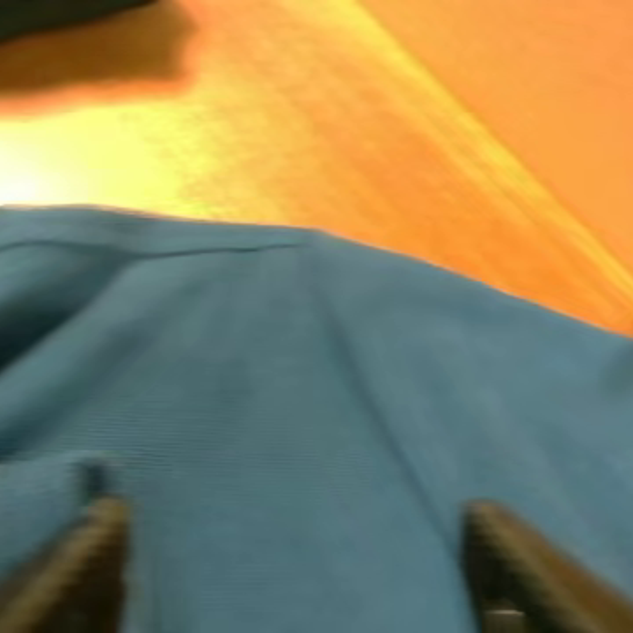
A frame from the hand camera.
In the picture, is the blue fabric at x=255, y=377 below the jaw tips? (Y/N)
N.
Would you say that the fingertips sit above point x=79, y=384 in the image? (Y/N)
N.
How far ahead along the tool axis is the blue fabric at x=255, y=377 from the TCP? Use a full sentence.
Along the tool axis, the blue fabric at x=255, y=377 sits beyond the tool tip by 0.077 meters.
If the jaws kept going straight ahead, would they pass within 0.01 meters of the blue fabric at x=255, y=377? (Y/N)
N
